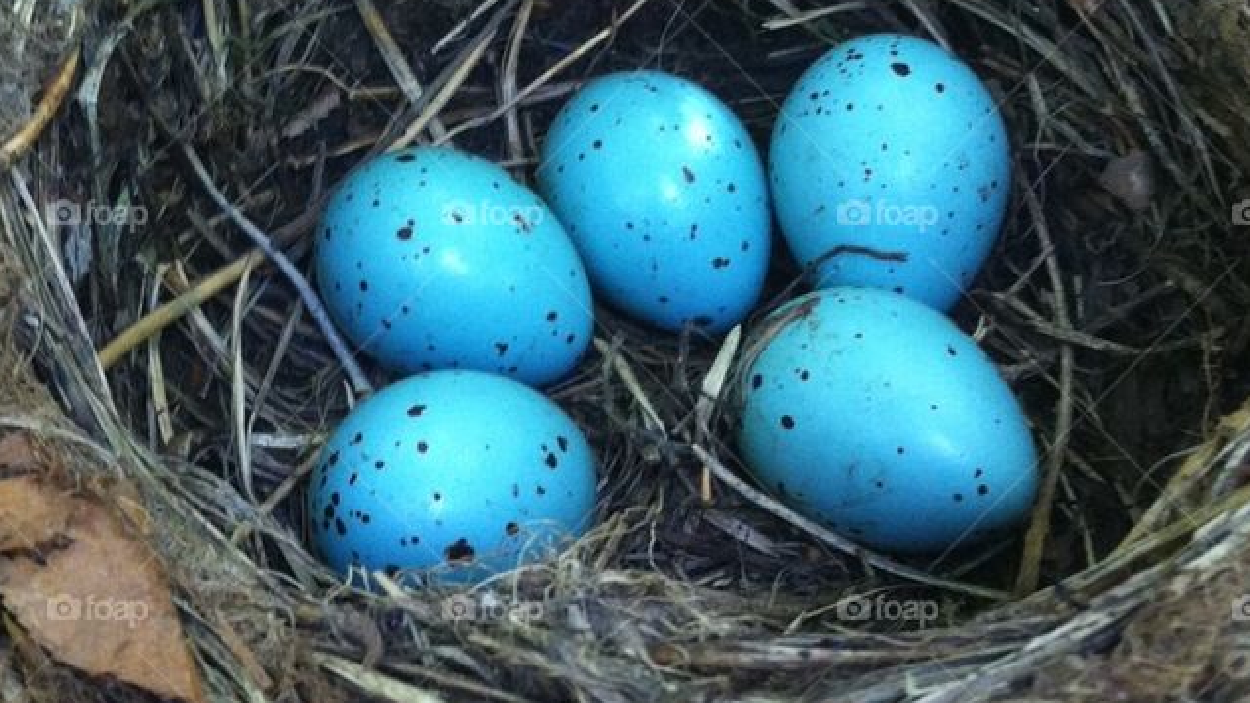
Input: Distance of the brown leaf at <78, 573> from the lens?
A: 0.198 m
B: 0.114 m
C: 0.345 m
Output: A
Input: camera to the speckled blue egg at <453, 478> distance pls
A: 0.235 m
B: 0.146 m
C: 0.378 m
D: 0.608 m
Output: A
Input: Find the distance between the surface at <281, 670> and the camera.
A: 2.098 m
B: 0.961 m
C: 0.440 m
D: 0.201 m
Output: D
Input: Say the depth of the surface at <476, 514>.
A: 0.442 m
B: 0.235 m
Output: B
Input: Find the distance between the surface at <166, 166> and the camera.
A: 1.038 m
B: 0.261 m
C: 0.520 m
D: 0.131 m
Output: B
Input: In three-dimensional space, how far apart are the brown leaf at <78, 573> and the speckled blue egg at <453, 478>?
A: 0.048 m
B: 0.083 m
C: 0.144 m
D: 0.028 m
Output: A
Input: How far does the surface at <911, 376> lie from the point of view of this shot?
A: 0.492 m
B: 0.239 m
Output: B
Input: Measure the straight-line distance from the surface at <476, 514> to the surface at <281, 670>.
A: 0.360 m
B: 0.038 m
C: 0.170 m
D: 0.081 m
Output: B
